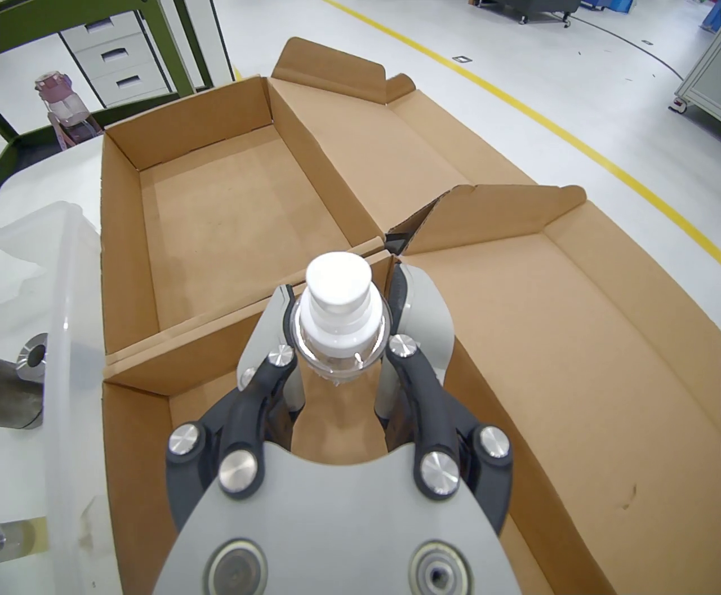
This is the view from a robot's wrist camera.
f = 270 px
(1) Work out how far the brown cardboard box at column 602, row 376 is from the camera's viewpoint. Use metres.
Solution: about 0.183 m
